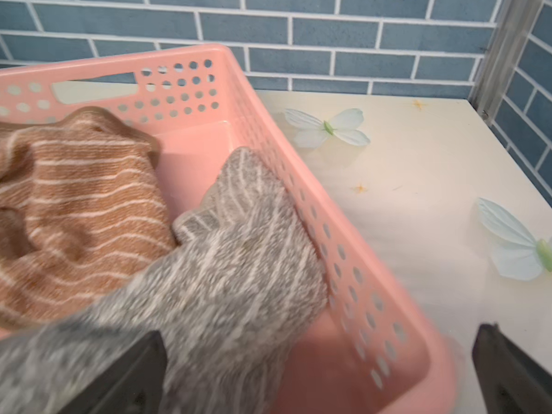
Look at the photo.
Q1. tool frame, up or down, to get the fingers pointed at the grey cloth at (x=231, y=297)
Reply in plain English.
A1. To aim directly at the grey cloth at (x=231, y=297), the end effector must shift, in its own frame, down.

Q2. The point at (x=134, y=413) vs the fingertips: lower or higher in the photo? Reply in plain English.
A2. The point at (x=134, y=413) is lower in the photo.

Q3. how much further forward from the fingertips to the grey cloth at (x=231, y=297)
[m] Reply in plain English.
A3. In the gripper's forward direction, the gap from the tips to the grey cloth at (x=231, y=297) measures 0.042 meters.

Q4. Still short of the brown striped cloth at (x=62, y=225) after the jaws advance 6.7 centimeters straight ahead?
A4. Yes

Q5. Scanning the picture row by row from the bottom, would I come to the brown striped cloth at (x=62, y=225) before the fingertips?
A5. No.

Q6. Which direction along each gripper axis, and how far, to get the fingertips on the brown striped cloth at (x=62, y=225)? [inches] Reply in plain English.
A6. In the gripper frame, the offset from the fingertips to the brown striped cloth at (x=62, y=225) is 7.2 inches left, 2.1 inches down and 4.6 inches forward.

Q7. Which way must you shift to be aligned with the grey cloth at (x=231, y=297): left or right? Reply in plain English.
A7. Relative to the gripper, the grey cloth at (x=231, y=297) is on the left.

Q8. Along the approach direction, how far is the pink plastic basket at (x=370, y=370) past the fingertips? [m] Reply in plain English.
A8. The approach-axis offset between the TCP and the pink plastic basket at (x=370, y=370) is 0.039 meters.

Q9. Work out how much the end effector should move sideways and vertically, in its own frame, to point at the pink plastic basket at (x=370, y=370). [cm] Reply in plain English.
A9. The alignment correction needed for the pink plastic basket at (x=370, y=370) in the gripper's frame is 3.1 centimeters right and 7.9 centimeters down.

